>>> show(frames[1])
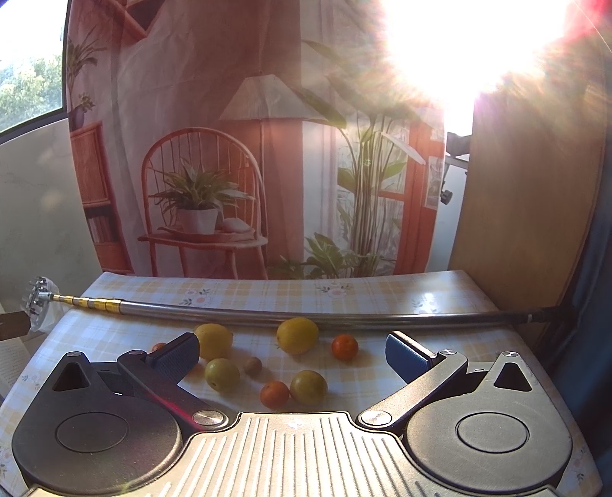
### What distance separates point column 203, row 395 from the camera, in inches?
about 13.9 in

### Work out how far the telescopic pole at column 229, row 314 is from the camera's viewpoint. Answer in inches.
about 18.4 in

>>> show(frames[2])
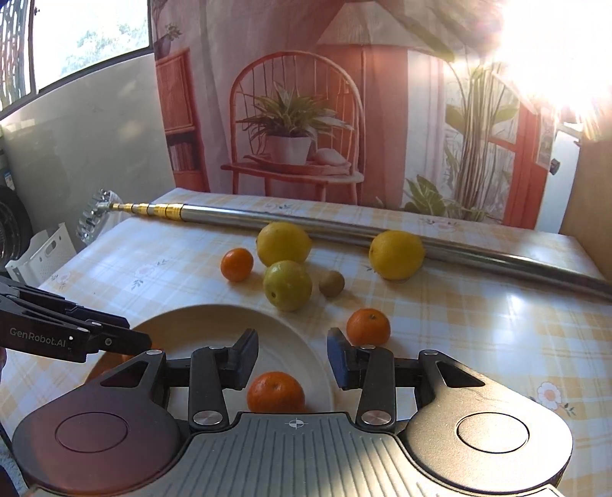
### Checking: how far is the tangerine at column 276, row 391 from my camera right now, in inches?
about 6.7 in

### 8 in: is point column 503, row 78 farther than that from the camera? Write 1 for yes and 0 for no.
1

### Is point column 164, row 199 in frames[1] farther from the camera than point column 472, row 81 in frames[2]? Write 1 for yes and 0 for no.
1

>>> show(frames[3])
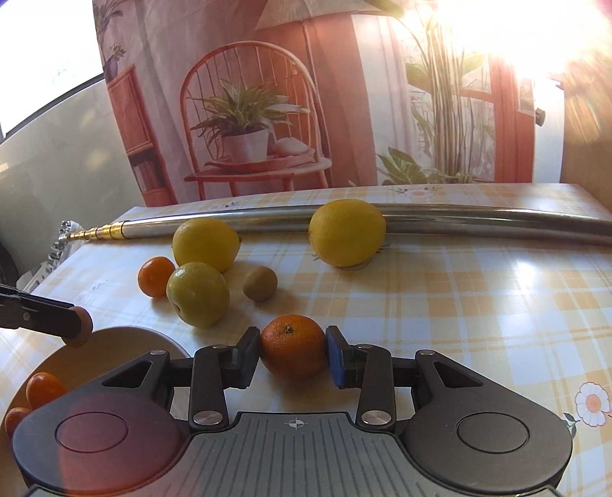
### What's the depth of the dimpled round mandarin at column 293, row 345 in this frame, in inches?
about 5.0 in

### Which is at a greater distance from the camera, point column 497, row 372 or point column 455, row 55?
point column 455, row 55

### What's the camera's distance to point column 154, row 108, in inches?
about 27.8 in

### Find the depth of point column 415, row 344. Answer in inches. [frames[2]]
about 9.2 in

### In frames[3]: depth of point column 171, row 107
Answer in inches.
about 27.3 in

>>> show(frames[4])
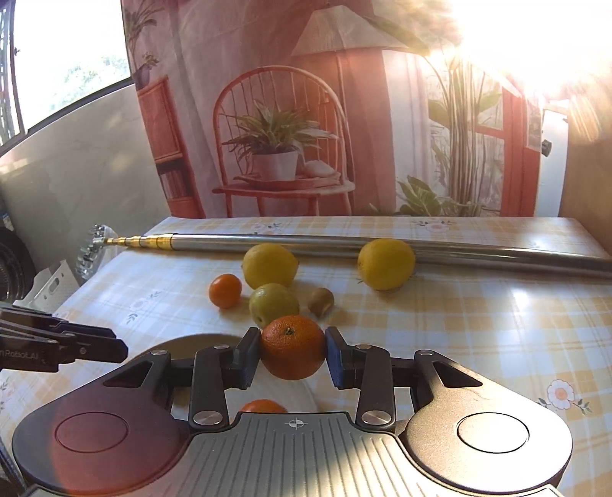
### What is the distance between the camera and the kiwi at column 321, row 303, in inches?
about 10.9 in

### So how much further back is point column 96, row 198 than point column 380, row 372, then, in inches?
about 39.5 in

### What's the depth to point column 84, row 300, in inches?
about 15.3 in

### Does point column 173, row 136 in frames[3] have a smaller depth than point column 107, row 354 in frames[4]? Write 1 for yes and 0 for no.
0

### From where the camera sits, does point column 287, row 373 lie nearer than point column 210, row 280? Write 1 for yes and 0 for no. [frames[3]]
1

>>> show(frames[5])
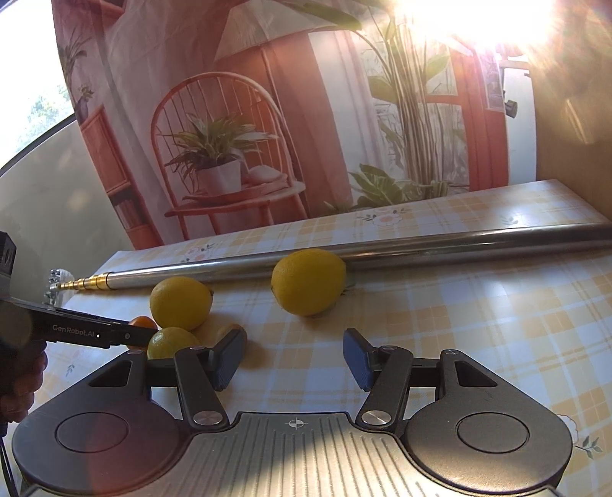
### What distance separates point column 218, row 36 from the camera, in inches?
about 19.0 in

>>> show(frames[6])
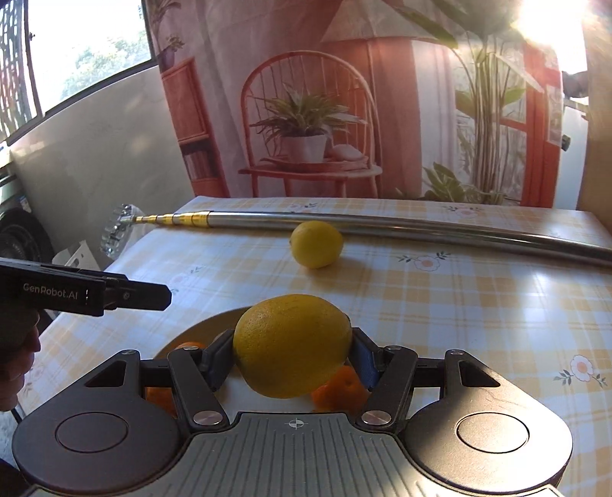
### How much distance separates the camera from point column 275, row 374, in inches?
about 4.2 in

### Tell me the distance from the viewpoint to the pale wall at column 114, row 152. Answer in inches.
about 41.3 in

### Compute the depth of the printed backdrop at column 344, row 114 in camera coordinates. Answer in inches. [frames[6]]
about 26.2 in

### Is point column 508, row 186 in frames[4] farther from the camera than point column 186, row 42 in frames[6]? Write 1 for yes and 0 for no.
0

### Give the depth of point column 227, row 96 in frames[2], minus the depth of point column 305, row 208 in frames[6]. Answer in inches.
9.7 in

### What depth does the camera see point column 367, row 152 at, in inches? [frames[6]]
about 27.9 in

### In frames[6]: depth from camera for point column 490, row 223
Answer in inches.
about 14.1 in

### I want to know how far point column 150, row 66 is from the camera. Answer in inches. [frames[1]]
about 23.8 in

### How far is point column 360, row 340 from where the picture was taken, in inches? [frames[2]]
about 8.8 in

